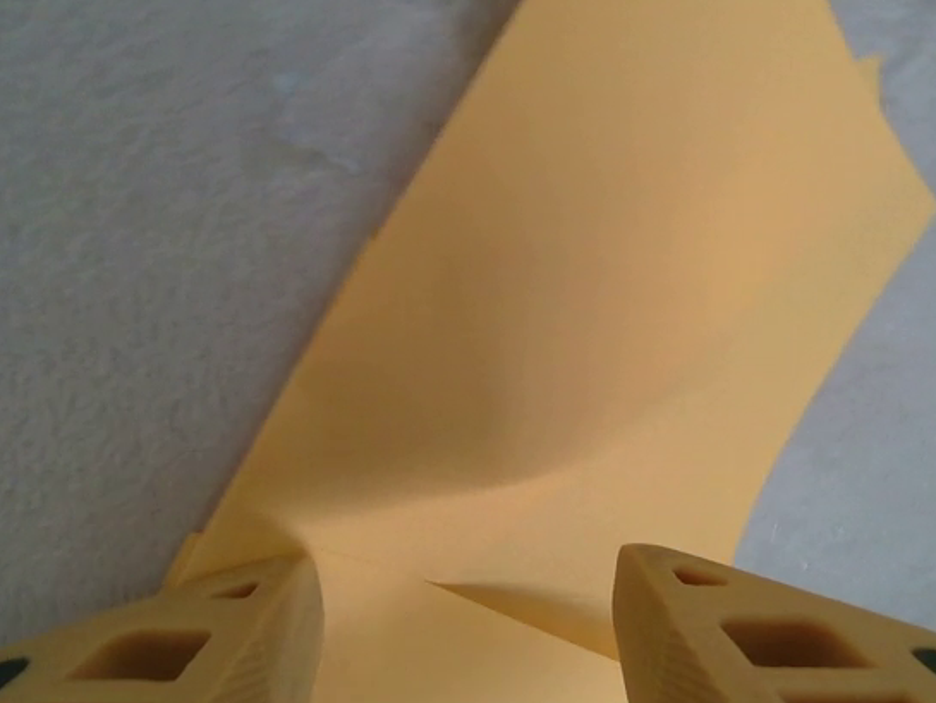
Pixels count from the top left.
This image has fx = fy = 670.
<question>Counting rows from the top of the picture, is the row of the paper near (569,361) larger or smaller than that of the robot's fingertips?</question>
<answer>smaller</answer>
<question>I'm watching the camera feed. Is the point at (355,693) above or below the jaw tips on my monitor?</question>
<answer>below</answer>
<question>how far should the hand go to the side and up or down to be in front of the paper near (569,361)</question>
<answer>right 0.017 metres, up 0.022 metres</answer>
